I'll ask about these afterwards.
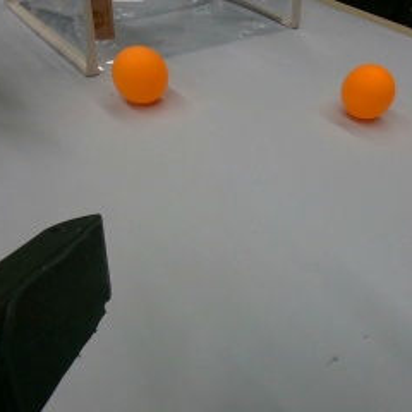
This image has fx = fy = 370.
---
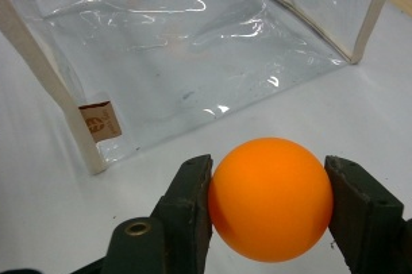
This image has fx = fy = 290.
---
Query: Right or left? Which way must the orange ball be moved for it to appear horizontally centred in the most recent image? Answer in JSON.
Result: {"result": "left"}
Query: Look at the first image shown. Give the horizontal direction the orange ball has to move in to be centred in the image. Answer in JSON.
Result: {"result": "right"}
